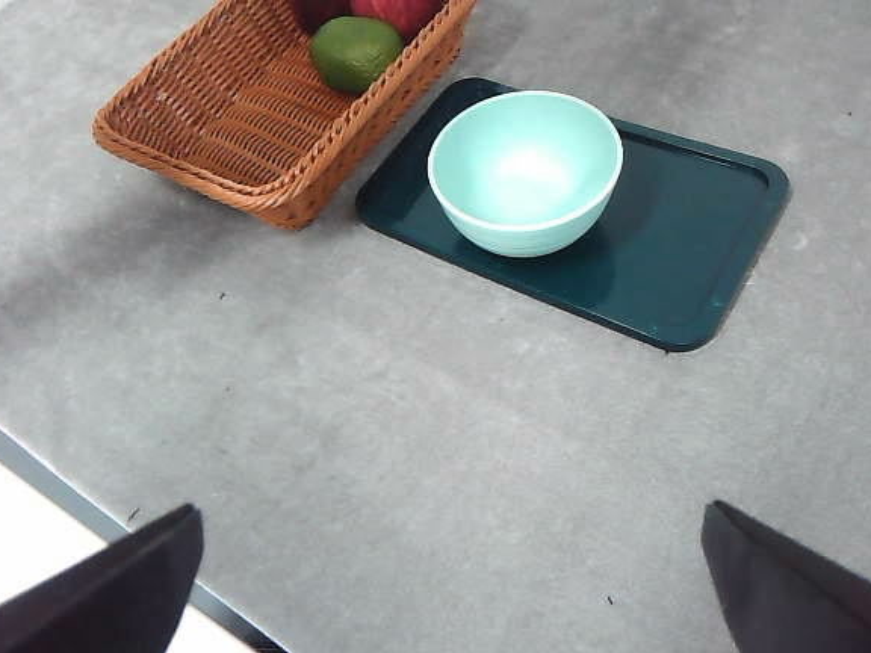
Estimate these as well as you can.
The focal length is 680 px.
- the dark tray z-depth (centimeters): 44.2
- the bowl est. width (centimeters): 12.2
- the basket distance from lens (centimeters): 55.6
